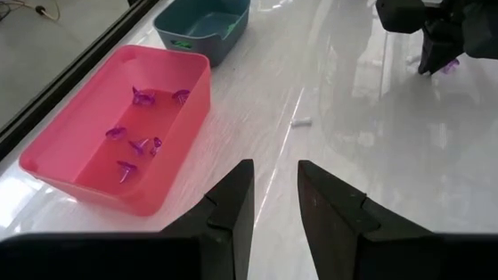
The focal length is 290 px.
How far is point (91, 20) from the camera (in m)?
2.13
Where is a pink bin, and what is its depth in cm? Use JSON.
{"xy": [69, 137], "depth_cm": 30.3}
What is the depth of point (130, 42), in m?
0.47
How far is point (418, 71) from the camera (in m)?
0.39
